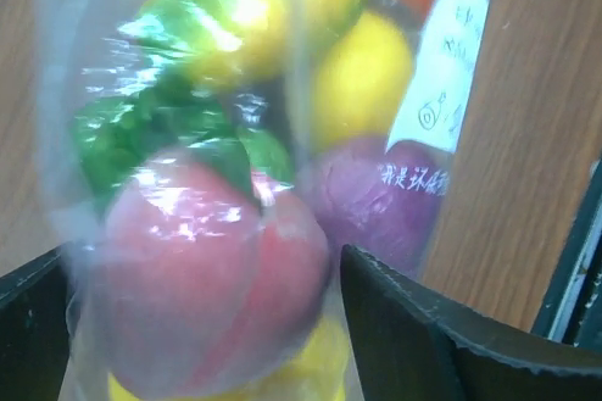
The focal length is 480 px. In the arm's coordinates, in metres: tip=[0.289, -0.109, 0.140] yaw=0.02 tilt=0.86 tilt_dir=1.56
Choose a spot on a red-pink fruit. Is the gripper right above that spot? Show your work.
Red-pink fruit: pixel (208, 282)
Spot straight below the gripper: (213, 254)
Gap right in the picture ≈ -0.001 m
Gap up in the picture ≈ -0.004 m
Picture right, in the arm's axes = (cos(yaw), sin(yaw)) = (cos(0.02), sin(0.02)) = (1.000, 0.020)
Picture up, in the arm's axes = (-sin(yaw), cos(yaw)) = (-0.020, 1.000)
Move = gap right × picture right + gap up × picture up = -0.001 × (1.000, 0.020) + (-0.004) × (-0.020, 1.000) = (-0.001, -0.004) m
Target = tip + move = (0.289, -0.109) + (-0.001, -0.004) = (0.288, -0.113) m
Length of the move = √((-0.001)² + (-0.004)²) = 0.004 m
Lined up (within 0.02 m)? 0.004 < 0.02, so yes
